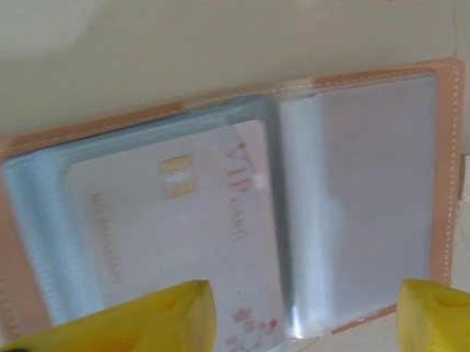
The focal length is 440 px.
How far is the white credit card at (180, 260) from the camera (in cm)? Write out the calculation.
Real span ≈ 5.3 cm
Endpoints: (96, 280), (275, 238)
Span in pixels = √((275 - 96)² + (280 - 238)²) = 184 px
Distance from the camera = focal length × real span / span in pixels = 440 × 5.3 / 184 = 12.7 cm
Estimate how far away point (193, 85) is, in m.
0.128
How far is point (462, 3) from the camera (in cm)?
17.8
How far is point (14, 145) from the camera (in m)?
0.107
